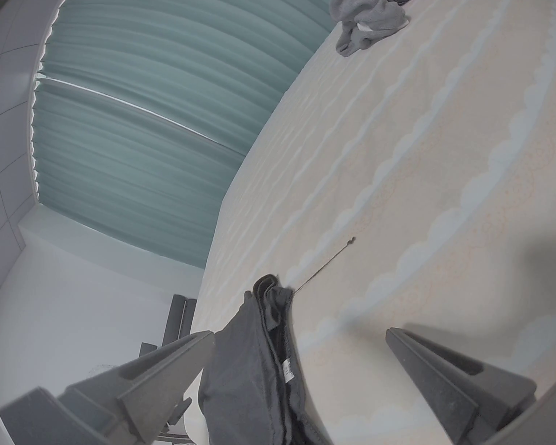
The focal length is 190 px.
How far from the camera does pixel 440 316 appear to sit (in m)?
0.069

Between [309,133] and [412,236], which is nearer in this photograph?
[412,236]

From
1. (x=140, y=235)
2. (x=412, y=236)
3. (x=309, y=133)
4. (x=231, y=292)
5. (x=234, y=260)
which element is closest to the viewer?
(x=412, y=236)

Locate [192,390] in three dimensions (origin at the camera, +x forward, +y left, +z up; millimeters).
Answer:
(397, 261, -473)

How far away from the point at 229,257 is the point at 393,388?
1.598 feet

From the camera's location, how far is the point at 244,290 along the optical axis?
0.318m

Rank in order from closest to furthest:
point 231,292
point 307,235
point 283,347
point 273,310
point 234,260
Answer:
point 283,347 < point 273,310 < point 307,235 < point 231,292 < point 234,260

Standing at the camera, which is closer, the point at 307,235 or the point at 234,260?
the point at 307,235

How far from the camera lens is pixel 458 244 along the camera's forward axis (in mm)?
74

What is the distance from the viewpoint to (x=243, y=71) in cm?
119.3

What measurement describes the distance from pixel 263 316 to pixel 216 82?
63.32 inches

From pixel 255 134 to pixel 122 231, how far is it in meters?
1.906

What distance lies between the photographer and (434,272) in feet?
0.268

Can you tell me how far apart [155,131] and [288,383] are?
1861 mm

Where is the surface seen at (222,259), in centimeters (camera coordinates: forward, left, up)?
(58.5, 17.9, -11.5)

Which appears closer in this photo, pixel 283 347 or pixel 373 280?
pixel 373 280

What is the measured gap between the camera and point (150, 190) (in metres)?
1.698

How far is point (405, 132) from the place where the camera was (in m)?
0.135

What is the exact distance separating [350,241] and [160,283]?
7.943 feet

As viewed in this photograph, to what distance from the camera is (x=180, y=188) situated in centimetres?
173.0

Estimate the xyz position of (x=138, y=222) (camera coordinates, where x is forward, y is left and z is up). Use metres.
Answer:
(1.890, 1.584, 0.027)

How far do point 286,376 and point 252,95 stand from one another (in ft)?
5.336

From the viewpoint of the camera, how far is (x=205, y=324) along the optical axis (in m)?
0.502
